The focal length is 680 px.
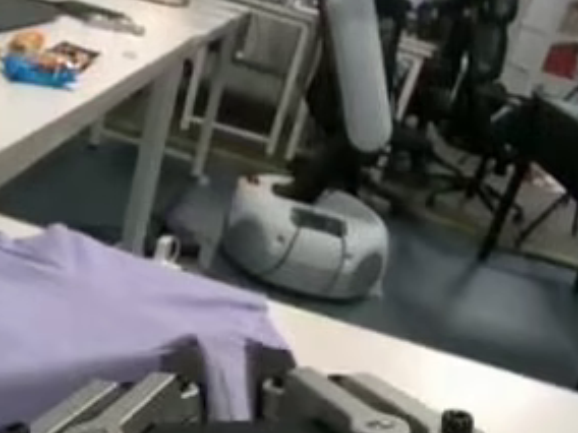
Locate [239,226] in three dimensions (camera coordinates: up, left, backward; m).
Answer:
(-0.036, 0.167, -2.209)

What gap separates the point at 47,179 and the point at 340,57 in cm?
121.3

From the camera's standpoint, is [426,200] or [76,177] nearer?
[76,177]

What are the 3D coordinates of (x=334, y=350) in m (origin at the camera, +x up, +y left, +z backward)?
(-0.093, -0.031, -0.467)

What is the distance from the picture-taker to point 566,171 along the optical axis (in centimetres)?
248.5

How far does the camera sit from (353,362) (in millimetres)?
459

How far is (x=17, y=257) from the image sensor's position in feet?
1.493

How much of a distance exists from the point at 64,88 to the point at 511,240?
2.953 m

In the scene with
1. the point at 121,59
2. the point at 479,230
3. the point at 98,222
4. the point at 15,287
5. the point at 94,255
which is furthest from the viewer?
the point at 479,230

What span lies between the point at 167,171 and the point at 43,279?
8.457ft

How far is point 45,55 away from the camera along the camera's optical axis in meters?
0.958

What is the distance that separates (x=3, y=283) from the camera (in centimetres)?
42.1

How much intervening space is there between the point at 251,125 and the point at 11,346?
11.527 feet

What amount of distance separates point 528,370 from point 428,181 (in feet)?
5.709

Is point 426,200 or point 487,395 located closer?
point 487,395

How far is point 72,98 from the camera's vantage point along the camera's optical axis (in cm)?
86.7

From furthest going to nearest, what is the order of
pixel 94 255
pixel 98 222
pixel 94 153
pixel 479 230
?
pixel 479 230
pixel 94 153
pixel 98 222
pixel 94 255

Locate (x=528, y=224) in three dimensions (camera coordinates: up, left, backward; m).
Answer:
(-0.048, -1.218, -3.564)

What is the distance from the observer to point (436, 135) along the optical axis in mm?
4015

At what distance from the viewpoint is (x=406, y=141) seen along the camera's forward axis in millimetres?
3498

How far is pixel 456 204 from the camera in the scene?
12.551 feet

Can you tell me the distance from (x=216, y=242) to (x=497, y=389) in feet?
6.526

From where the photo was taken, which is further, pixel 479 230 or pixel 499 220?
pixel 479 230
